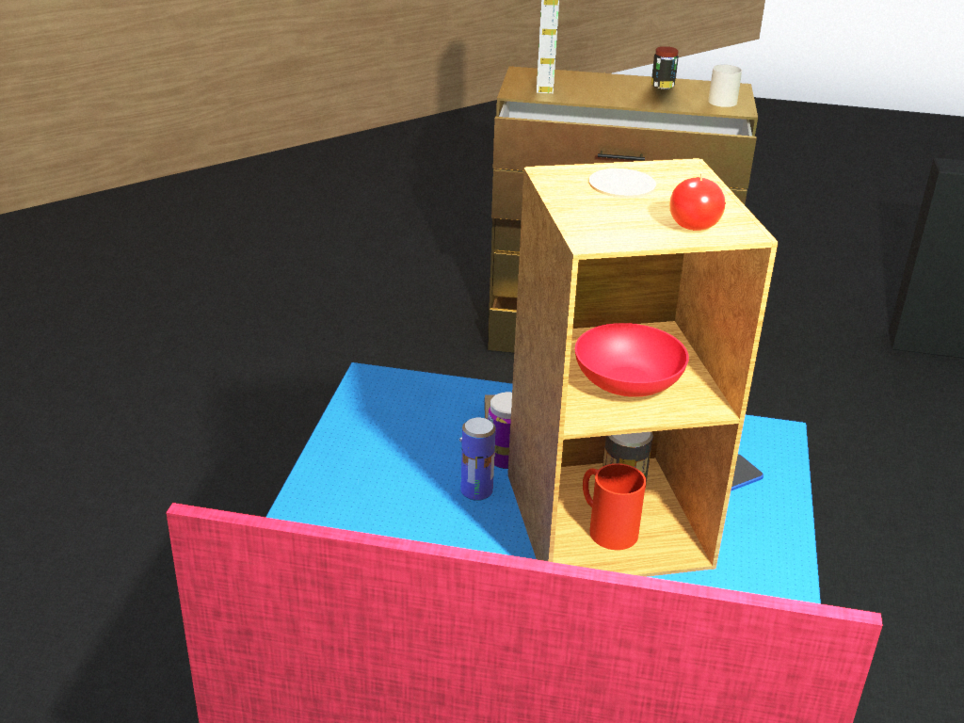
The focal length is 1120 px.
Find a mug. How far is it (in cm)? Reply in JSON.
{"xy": [614, 508], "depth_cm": 169.4}
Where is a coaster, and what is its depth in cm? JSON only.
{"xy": [622, 183], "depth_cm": 155.4}
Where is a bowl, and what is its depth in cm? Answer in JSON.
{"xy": [631, 359], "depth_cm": 167.6}
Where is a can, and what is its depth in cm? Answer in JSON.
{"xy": [477, 458], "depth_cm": 178.7}
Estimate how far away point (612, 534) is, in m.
1.720
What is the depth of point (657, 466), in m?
1.918
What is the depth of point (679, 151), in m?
3.250
